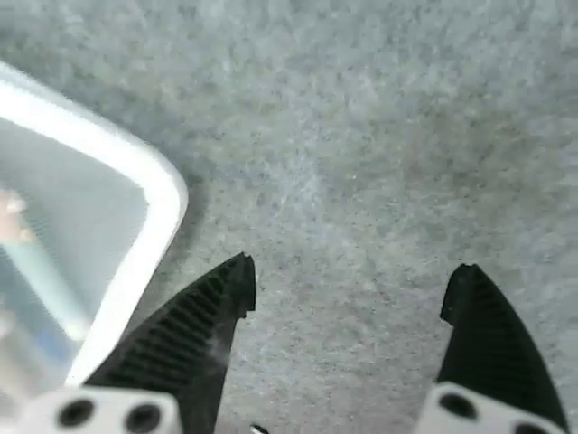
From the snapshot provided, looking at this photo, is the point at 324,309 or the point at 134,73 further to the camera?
the point at 324,309

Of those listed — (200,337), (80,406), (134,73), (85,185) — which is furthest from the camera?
(85,185)

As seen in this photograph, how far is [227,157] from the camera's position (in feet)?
0.49

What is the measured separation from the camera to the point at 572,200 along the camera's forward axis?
0.14m

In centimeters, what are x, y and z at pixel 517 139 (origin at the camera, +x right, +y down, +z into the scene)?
(7.4, -2.3, 13.0)

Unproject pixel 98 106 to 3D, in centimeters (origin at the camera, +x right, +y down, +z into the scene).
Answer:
(-6.6, -3.8, 14.7)

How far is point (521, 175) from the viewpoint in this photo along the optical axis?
0.14 m

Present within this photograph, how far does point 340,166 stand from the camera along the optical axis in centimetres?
14.5

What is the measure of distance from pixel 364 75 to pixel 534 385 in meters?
0.09

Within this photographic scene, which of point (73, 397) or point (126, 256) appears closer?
point (73, 397)

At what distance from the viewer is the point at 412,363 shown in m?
0.20

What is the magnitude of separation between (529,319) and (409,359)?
0.06 m

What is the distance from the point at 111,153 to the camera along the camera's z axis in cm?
14.1

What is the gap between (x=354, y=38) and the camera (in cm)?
12.1

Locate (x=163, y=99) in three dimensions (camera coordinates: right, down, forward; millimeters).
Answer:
(-41, -39, 141)

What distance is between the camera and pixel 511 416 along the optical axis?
6.9 cm

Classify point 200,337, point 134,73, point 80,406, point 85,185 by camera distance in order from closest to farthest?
point 80,406 → point 200,337 → point 134,73 → point 85,185

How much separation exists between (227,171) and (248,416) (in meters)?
0.17

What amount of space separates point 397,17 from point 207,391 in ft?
0.36

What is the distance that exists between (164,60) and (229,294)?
7.9 cm

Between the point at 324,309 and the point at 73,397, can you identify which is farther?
the point at 324,309

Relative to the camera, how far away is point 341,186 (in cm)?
14.9

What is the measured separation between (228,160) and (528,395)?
0.11 meters
